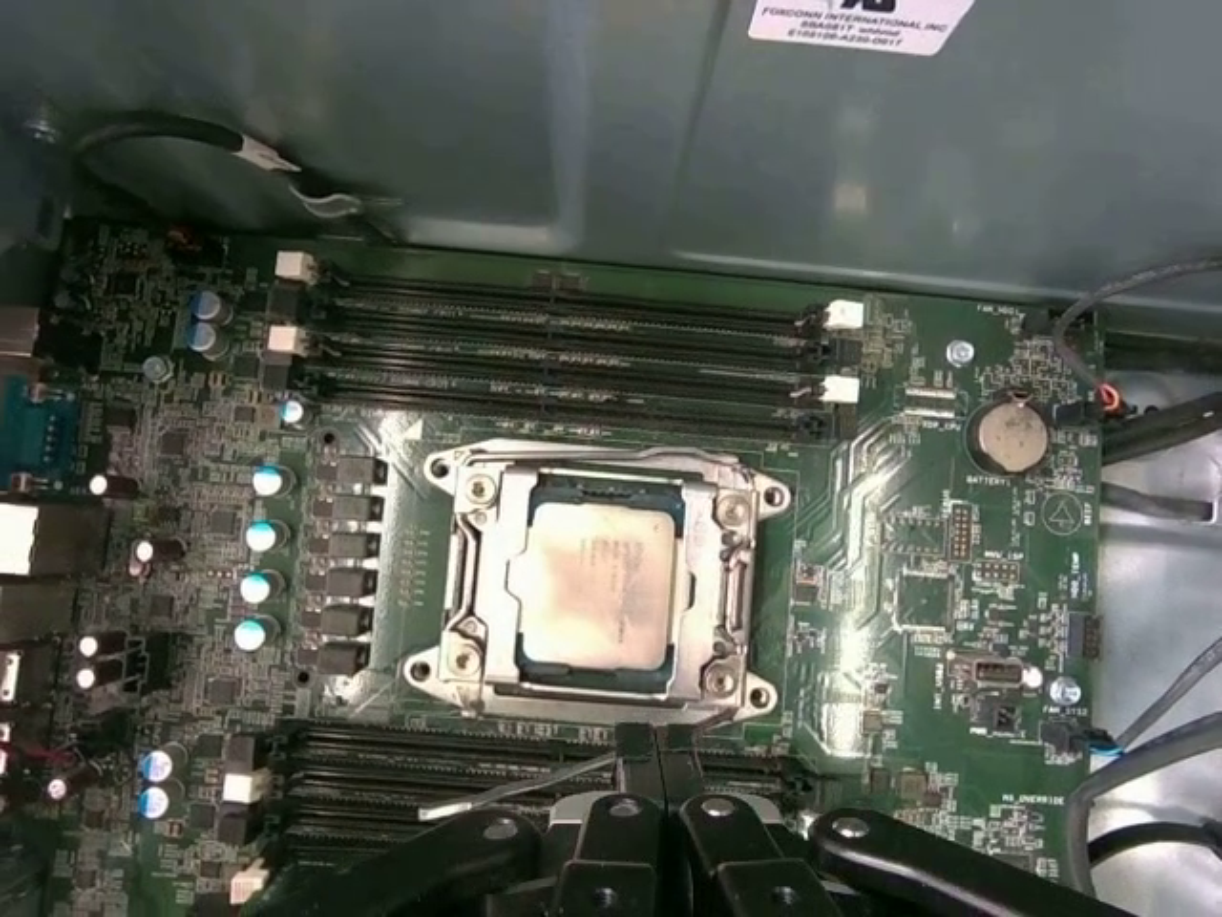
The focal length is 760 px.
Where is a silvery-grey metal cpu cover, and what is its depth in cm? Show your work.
Location: (726, 572)
Edge pixels: (448, 573), (751, 594)
Span in the image = √((751 - 448)² + (594 - 573)²) = 304 px
Actual span ≈ 8.3 cm
Depth = focal length · actual span / span in the image = 760 · 8.3 / 304 = 20.8 cm
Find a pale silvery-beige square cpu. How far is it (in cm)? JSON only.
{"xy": [602, 583], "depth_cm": 20.3}
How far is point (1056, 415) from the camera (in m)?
0.218
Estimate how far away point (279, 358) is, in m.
0.197
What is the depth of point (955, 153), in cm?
14.7
